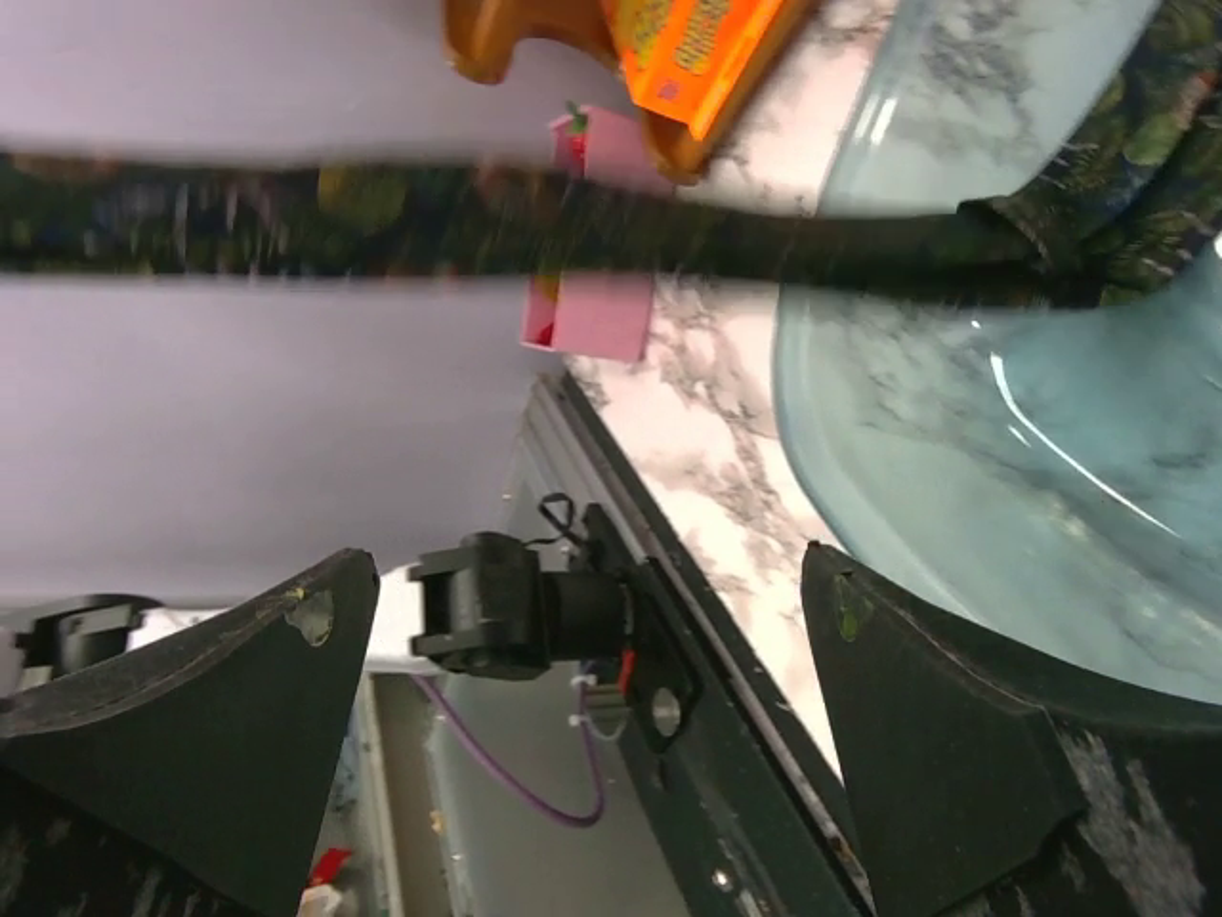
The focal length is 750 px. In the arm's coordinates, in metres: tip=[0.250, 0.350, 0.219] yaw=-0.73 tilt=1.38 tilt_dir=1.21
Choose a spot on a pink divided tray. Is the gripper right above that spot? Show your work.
Pink divided tray: pixel (600, 314)
Spot straight below the gripper: (1152, 599)
Offset right in the image ≈ -0.300 m
Offset up in the image ≈ 0.231 m
Image right, in the arm's axes = (cos(yaw), sin(yaw)) = (cos(-0.73), sin(-0.73)) = (0.745, -0.667)
Image up, in the arm's axes = (-sin(yaw), cos(yaw)) = (0.667, 0.745)
Move = offset right × image right + offset up × image up = -0.300 × (0.745, -0.667) + 0.231 × (0.667, 0.745) = (-0.069, 0.372) m
Goal = tip + move = (0.250, 0.350) + (-0.069, 0.372) = (0.181, 0.722) m
Distance to move = √((-0.069)² + 0.372²) = 0.378 m
Lined up (within 0.02 m)? 0.378 ≥ 0.02, so no
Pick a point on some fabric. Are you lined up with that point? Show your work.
Fabric: pixel (1121, 209)
Spot straight below the gripper: (1152, 599)
Offset right in the image ≈ 0.029 m, after correcting for the viewing angle (in raw pixels, the point is left of the landing spot)
Offset up in the image ≈ 0.120 m
Image right, in the arm's axes = (cos(yaw), sin(yaw)) = (cos(-0.73), sin(-0.73)) = (0.745, -0.667)
Image up, in the arm's axes = (-sin(yaw), cos(yaw)) = (0.667, 0.745)
Move = offset right × image right + offset up × image up = 0.029 × (0.745, -0.667) + 0.120 × (0.667, 0.745) = (0.102, 0.070) m
Goal = tip + move = (0.250, 0.350) + (0.102, 0.070) = (0.352, 0.420) m
Distance to move = √(0.102² + 0.070²) = 0.124 m
Lined up (within 0.02 m)? 0.124 ≥ 0.02, so no
